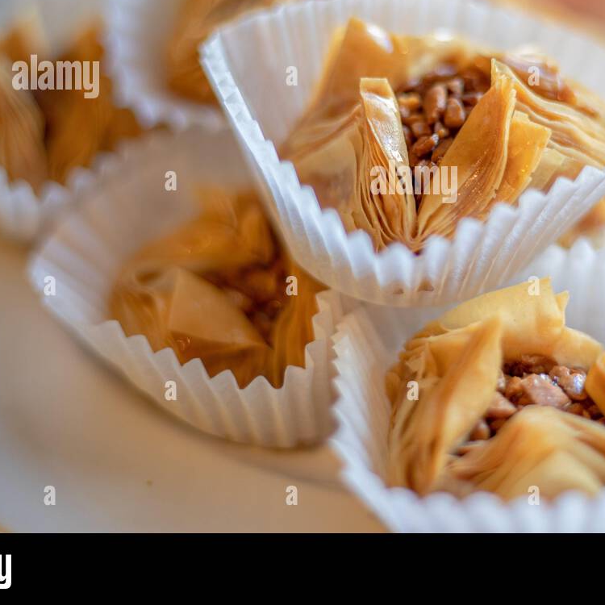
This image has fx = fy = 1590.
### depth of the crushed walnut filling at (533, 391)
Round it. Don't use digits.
twenty-three centimetres

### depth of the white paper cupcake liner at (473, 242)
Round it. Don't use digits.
twenty-three centimetres

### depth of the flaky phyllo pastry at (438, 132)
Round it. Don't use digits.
twenty-four centimetres

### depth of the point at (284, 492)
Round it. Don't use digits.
twenty-four centimetres

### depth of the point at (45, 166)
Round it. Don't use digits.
twenty-nine centimetres

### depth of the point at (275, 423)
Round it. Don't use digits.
twenty-five centimetres

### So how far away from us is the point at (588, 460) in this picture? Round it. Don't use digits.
twenty-two centimetres

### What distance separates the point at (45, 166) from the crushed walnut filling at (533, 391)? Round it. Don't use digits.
eleven centimetres

